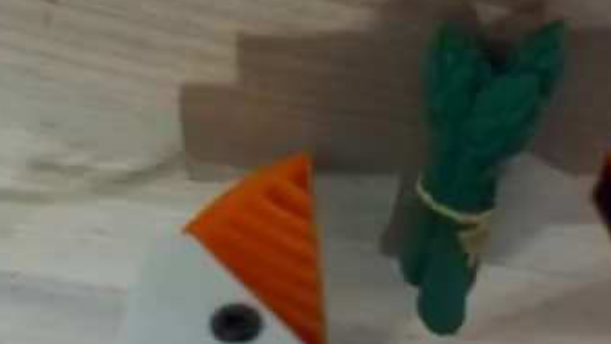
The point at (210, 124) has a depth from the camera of 19.4 centimeters.
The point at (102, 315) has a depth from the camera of 23.9 centimeters.
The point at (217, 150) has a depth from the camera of 19.8 centimeters.
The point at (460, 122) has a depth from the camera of 18.5 centimeters.
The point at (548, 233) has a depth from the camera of 22.0 centimeters.
